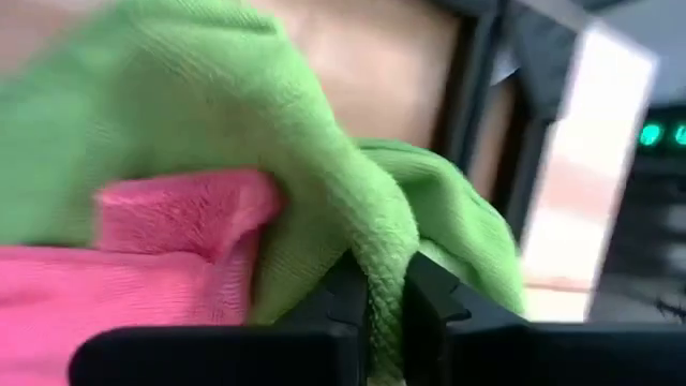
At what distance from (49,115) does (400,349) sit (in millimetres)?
152

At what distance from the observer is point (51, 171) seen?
0.138 metres

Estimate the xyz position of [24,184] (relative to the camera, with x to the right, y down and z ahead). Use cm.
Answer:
(-12.9, -0.4, 13.7)

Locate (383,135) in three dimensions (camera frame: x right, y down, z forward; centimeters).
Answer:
(2.1, -3.6, 21.9)

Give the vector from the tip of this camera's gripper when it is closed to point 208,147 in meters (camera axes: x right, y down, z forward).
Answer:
(-0.066, -0.037, 0.027)

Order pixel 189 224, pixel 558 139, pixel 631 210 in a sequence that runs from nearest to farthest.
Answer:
pixel 189 224
pixel 558 139
pixel 631 210

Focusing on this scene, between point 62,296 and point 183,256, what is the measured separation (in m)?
0.050

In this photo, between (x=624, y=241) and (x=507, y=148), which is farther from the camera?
(x=624, y=241)

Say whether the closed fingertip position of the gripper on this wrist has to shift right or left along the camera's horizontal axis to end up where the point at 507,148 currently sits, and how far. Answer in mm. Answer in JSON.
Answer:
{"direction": "right", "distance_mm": 102}

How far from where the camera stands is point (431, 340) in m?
0.067

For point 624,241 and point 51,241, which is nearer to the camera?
point 51,241

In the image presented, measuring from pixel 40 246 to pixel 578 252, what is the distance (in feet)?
1.197

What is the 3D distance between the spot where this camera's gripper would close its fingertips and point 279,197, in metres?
0.044

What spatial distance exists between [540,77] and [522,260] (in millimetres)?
137

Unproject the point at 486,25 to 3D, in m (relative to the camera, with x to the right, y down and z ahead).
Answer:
(0.087, -0.108, 0.222)

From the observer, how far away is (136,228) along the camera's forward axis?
0.140 m

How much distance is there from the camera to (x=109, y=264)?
0.143 m

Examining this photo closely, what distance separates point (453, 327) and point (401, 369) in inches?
1.28

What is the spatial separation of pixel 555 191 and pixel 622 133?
0.096m

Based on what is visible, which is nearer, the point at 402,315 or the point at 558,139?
the point at 402,315

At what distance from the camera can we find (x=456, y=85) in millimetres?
233

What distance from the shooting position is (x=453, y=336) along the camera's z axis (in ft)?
0.183

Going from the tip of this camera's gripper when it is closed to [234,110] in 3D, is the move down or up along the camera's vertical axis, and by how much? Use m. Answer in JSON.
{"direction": "up", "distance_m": 0.047}

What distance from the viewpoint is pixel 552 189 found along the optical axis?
27.8cm

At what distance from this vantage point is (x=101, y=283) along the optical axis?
0.142 metres

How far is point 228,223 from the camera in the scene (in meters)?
0.134

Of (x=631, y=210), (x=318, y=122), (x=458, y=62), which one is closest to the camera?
(x=318, y=122)
